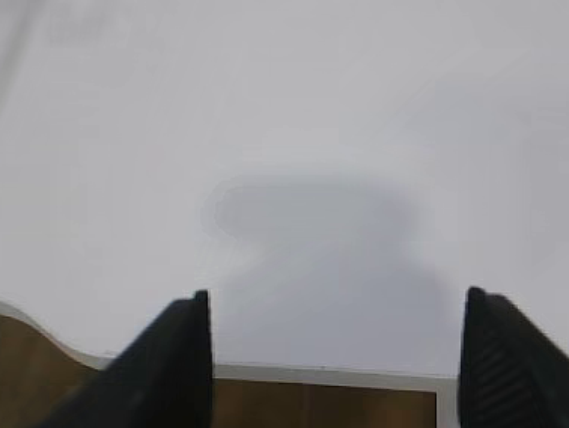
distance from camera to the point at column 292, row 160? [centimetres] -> 39.6 centimetres, roughly.
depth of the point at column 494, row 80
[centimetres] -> Its depth is about 42.4 centimetres.
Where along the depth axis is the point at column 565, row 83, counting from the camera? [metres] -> I'd estimate 0.422 metres.
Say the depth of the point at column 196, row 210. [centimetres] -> Roughly 37.9 centimetres.
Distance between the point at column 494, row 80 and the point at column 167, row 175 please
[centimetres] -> It's about 19.6 centimetres.
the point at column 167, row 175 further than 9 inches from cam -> Yep.
